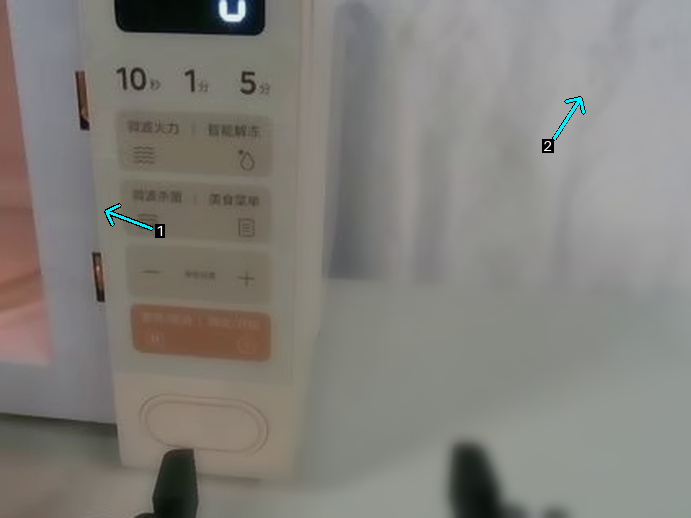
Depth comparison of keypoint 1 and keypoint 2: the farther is keypoint 2.
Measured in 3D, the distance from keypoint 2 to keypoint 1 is 17.5 inches.
